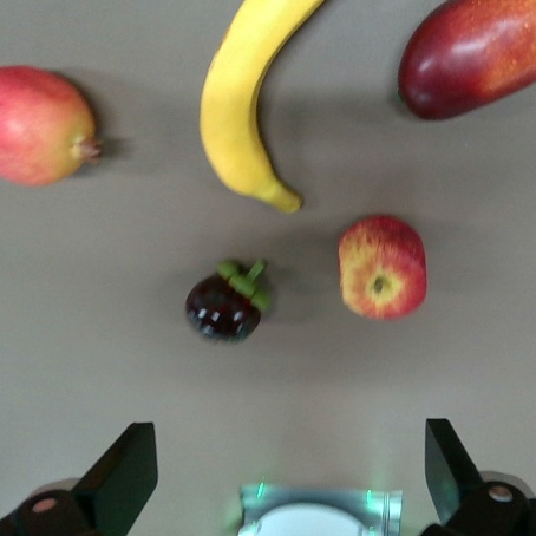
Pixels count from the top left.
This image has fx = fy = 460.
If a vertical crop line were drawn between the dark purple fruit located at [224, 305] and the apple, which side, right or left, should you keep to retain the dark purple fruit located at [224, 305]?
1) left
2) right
1) left
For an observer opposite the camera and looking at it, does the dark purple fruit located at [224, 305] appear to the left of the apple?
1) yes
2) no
2) no
